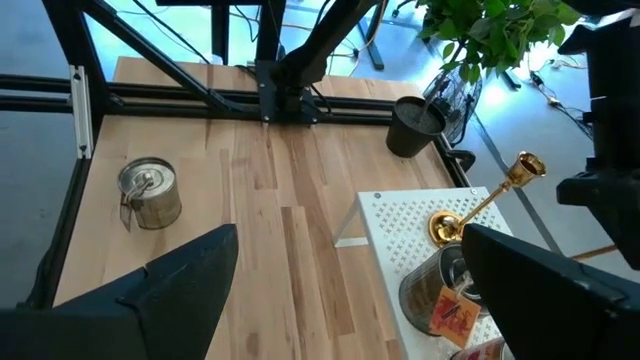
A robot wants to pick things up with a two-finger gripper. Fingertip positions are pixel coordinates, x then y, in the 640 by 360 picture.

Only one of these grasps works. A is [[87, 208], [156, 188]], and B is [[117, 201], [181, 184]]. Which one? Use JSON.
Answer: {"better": "B", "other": "finger_hits_object"}

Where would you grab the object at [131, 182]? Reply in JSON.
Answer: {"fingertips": [[117, 197], [181, 181]]}

